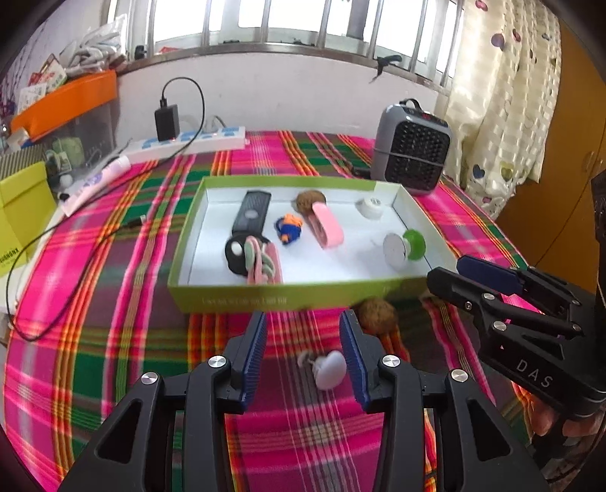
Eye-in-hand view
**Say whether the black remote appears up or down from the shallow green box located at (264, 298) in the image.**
up

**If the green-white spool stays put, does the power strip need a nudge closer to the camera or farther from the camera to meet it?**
closer

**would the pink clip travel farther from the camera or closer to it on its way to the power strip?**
farther

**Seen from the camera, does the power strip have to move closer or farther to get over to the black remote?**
closer

